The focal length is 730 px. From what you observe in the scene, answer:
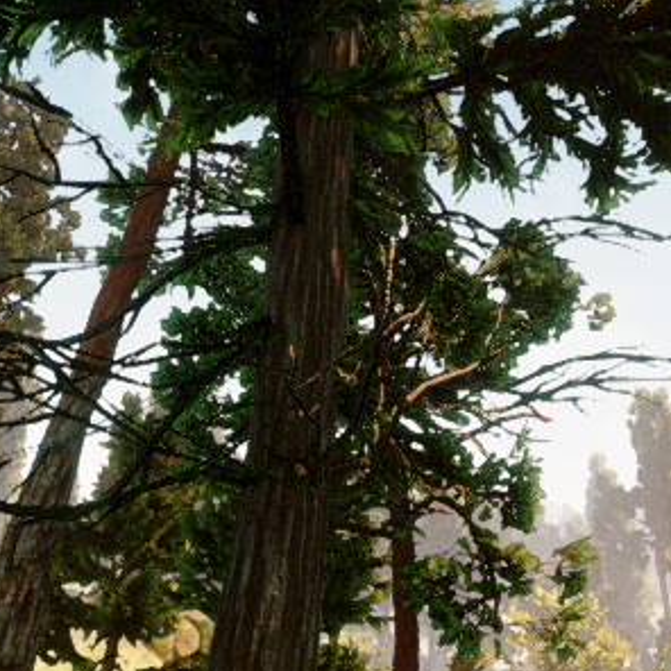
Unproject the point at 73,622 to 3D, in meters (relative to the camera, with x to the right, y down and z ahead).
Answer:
(-10.44, 11.41, 30.56)

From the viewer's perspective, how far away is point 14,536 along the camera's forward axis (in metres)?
12.0

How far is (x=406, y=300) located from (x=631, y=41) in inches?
322

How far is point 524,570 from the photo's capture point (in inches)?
547

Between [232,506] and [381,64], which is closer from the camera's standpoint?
[381,64]

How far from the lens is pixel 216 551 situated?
72.6ft

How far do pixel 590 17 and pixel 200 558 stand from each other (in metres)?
18.1

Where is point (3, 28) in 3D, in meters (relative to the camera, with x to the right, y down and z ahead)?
(-8.69, -8.13, 18.91)

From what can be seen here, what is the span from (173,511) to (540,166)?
2339cm

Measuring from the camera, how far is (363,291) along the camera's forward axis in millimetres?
20971

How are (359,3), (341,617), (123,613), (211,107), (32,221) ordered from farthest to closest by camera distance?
(32,221) > (123,613) > (341,617) > (211,107) > (359,3)

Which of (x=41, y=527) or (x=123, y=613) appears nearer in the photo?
(x=41, y=527)

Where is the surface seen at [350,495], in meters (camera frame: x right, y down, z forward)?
(0.53, 4.95, 23.27)

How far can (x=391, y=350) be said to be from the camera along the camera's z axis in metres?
20.6

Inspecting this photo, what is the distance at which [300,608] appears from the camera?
972 cm

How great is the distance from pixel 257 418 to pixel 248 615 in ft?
8.78

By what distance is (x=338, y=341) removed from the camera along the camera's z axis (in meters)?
11.4

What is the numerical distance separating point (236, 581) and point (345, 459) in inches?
505

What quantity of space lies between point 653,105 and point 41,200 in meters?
55.9

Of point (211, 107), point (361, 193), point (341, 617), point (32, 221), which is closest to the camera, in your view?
point (211, 107)

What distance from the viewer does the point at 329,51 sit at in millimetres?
13067

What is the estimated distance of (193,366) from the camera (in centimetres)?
1760
